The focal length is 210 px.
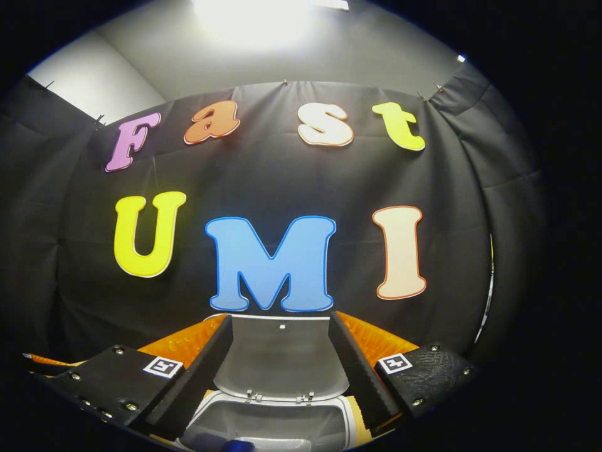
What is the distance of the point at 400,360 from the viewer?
6.5 centimetres

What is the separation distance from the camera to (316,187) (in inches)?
21.29

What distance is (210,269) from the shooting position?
478mm

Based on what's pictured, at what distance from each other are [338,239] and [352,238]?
0.036m

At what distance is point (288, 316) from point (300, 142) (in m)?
0.564

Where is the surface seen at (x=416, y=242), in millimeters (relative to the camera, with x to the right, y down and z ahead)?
(338, 52, 517)

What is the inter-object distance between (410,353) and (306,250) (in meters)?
0.435

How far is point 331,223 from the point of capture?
520 millimetres

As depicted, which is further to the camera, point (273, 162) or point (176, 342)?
point (273, 162)

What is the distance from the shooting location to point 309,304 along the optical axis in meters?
0.474

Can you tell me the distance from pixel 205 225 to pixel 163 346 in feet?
1.549

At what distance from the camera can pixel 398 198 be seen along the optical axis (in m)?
0.546

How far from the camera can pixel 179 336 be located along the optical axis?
3.55 inches

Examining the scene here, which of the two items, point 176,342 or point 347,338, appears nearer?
point 176,342

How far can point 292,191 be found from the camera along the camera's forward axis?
535mm

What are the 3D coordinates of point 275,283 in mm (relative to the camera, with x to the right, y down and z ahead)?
(-62, 163, 480)

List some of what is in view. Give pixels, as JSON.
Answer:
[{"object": "lid", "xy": [279, 358]}]

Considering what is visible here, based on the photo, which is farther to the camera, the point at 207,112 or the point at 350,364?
the point at 207,112
